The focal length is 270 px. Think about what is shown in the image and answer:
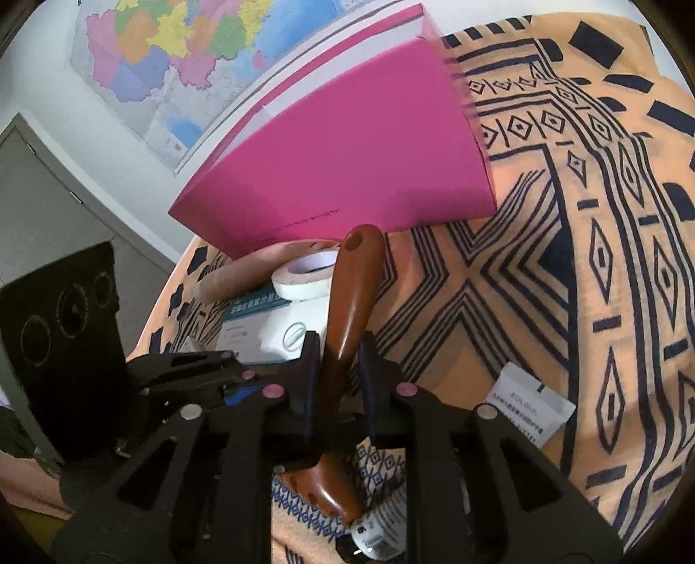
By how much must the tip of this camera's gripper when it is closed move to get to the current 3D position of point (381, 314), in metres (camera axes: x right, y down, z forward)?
(0.023, -0.014, 0.017)

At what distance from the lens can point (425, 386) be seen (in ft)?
0.353

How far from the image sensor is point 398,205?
153 millimetres

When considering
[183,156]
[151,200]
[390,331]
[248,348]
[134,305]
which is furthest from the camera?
[134,305]

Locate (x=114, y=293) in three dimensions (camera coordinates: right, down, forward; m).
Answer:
(-0.118, 0.010, 0.105)

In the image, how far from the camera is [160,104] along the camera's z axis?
1.422 ft

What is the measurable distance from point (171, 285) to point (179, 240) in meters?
0.828

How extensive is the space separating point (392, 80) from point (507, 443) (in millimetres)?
131

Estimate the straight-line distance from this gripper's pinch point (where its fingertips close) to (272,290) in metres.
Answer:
0.083

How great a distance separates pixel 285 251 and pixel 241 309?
65mm

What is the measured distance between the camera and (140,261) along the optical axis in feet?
3.748

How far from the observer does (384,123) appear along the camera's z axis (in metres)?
0.106

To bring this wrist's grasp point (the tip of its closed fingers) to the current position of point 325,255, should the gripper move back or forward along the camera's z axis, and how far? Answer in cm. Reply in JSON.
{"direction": "forward", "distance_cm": 4.9}

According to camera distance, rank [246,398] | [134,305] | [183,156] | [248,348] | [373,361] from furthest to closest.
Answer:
[134,305] > [183,156] > [248,348] > [373,361] > [246,398]

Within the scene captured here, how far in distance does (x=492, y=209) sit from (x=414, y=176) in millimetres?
50

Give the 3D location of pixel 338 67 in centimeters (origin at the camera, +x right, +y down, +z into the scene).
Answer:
(0.1, -26.5, 27.0)

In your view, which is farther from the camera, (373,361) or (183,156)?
(183,156)

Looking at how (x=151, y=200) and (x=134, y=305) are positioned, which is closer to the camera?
(x=151, y=200)

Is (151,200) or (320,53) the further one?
(151,200)

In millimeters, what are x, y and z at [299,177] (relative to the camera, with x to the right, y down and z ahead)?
(-23, -58, 153)

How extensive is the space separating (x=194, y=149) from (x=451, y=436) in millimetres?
723

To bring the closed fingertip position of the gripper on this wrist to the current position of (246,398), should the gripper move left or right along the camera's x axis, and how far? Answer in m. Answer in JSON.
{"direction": "left", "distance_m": 0.029}

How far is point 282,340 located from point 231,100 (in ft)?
1.563

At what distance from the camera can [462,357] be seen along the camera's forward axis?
105 millimetres

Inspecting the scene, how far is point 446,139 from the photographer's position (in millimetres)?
104

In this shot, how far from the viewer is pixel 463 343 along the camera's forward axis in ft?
0.354

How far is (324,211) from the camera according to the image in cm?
17.8
